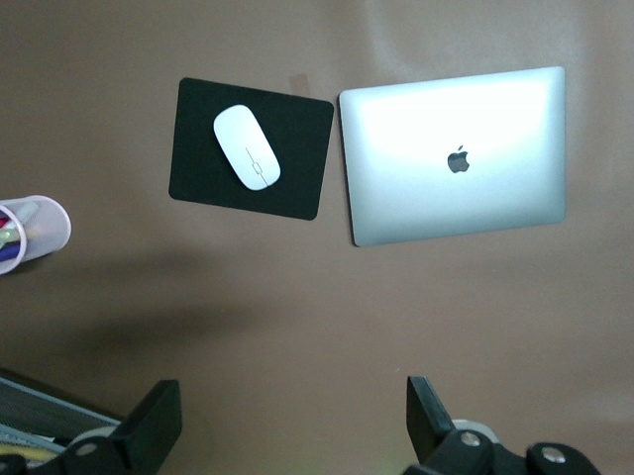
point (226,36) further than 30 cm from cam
yes

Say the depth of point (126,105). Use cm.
50.2 cm

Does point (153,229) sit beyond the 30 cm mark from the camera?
yes

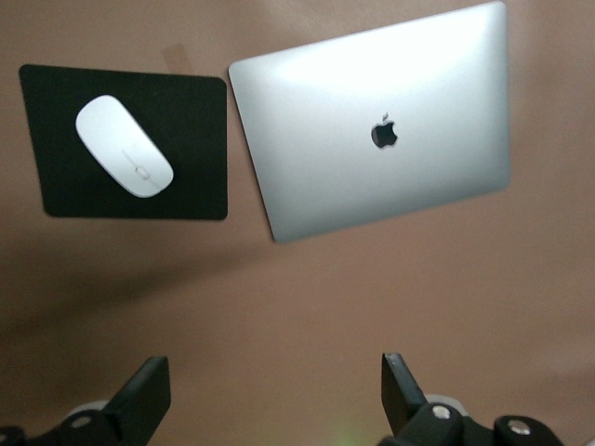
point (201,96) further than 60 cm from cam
no

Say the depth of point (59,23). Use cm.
34.9 cm

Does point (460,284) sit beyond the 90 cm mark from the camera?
no

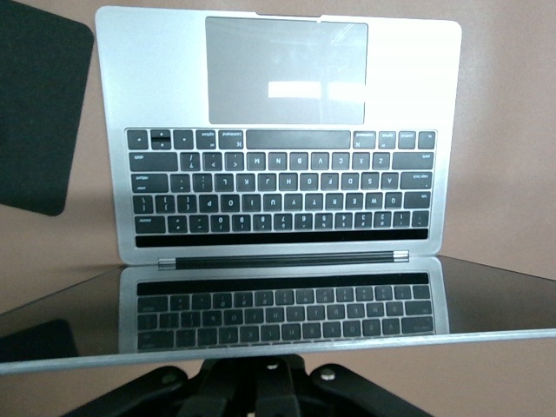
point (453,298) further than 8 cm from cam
yes

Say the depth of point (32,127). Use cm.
27.6 cm

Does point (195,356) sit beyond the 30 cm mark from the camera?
no

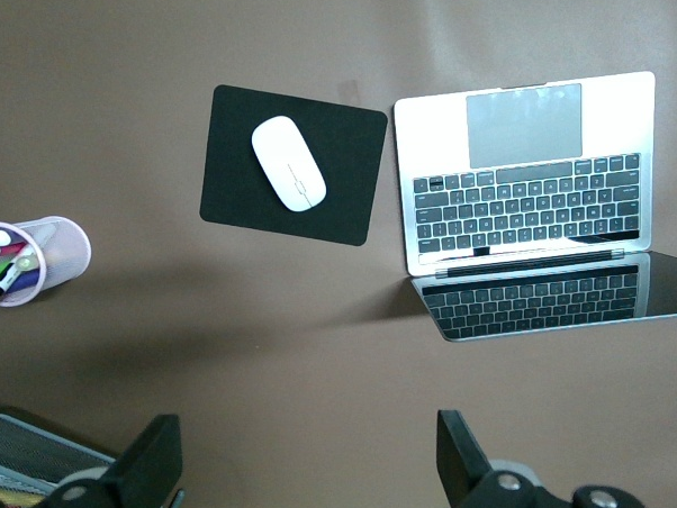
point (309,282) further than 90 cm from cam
no

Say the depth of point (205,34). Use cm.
49.5 cm

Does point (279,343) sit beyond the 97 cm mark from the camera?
no

